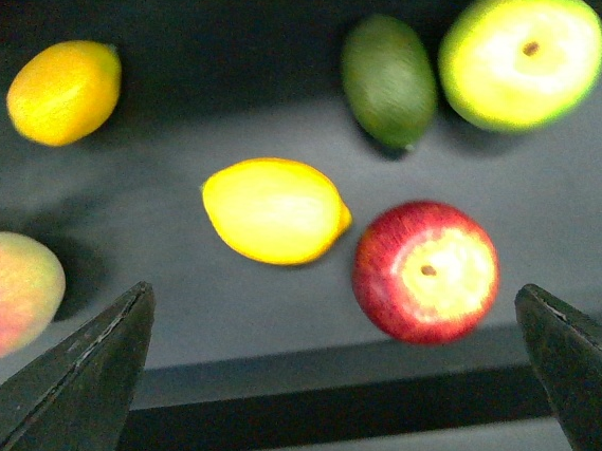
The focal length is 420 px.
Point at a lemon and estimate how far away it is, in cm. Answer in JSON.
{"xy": [274, 211], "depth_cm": 24.9}
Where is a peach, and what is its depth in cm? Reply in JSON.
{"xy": [1, 293], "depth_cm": 26.0}
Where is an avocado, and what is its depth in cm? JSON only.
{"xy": [387, 79], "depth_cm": 24.4}
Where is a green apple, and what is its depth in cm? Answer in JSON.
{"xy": [520, 52], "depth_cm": 22.2}
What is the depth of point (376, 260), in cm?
22.8
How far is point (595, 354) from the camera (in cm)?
7.6
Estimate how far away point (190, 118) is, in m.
0.31
